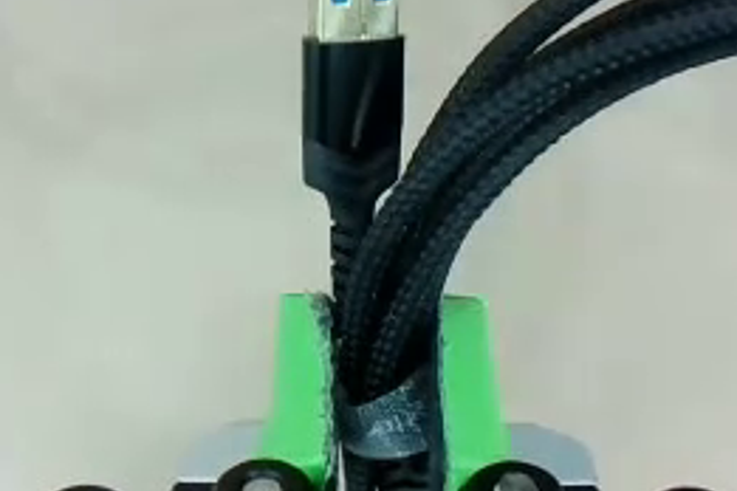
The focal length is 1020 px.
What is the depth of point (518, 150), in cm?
13.2
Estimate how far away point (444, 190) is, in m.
0.14
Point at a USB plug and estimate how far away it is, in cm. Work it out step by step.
Location: (357, 23)
Edge pixels: (303, 122), (399, 122)
Span in the image = 399 - 303 = 96 px
Actual span: about 1.3 cm
Distance = focal length * actual span / span in the image = 1020 * 1.3 / 96 = 13.8 cm
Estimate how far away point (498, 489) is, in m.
0.11
